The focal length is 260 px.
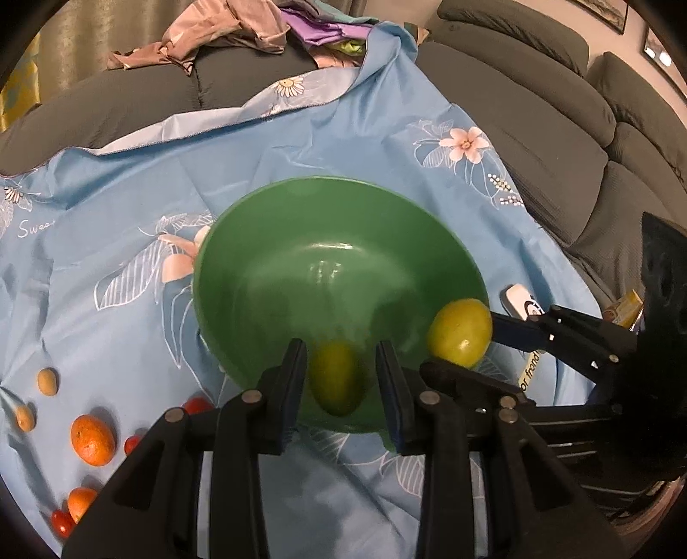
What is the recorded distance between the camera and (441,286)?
0.753ft

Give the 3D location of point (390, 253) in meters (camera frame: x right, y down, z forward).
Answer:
(0.047, -0.028, 0.268)

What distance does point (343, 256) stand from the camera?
0.878 ft

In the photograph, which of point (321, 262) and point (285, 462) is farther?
point (321, 262)

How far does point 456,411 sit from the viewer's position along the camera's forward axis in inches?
2.66

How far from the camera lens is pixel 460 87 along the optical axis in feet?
1.609

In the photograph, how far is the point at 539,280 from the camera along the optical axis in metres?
0.313

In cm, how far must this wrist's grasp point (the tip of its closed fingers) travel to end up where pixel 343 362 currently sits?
4.3

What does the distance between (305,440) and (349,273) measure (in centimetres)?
16.3

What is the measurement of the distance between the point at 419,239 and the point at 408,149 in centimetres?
35.3

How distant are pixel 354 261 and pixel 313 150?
0.250 metres

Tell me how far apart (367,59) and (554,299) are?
0.552 m

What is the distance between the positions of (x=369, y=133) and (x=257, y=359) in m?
0.520

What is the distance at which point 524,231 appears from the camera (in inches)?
15.56

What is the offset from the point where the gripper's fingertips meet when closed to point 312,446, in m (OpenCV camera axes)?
(-0.020, 0.067, 0.008)

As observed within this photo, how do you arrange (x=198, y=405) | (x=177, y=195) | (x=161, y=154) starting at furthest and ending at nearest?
(x=161, y=154) > (x=177, y=195) > (x=198, y=405)

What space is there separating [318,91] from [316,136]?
12.0cm

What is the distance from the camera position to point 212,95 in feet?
1.178

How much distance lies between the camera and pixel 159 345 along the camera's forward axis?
17.7 centimetres

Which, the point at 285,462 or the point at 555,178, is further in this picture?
the point at 555,178

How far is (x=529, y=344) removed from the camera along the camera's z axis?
0.126 meters

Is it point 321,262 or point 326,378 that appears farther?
point 321,262

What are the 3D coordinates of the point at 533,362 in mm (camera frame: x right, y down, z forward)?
(222, 95, 240)

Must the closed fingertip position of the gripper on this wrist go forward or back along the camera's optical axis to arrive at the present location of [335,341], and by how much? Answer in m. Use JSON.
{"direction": "forward", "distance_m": 0.084}

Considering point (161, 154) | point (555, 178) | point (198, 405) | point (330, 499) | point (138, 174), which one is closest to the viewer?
point (330, 499)

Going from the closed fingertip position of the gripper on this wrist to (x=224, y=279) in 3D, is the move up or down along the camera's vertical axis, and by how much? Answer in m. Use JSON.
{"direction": "up", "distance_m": 0.036}

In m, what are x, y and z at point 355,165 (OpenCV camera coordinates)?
(0.019, -0.195, 0.417)
